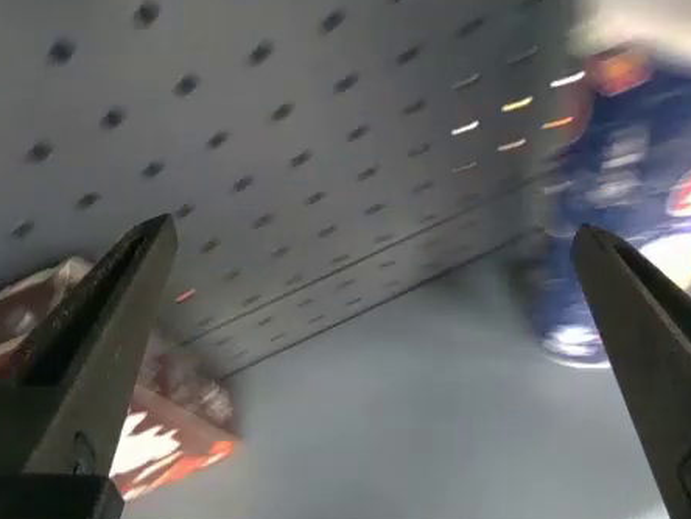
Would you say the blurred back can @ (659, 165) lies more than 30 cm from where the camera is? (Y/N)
N.
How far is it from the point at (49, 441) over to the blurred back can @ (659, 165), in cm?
Roughly 17.0 cm.
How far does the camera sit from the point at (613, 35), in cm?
Roughly 14.0 cm.
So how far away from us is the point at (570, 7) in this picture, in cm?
Roughly 19.1 cm.
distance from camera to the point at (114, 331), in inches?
Roughly 3.6 in.
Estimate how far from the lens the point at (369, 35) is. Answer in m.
Roughly 0.167 m.
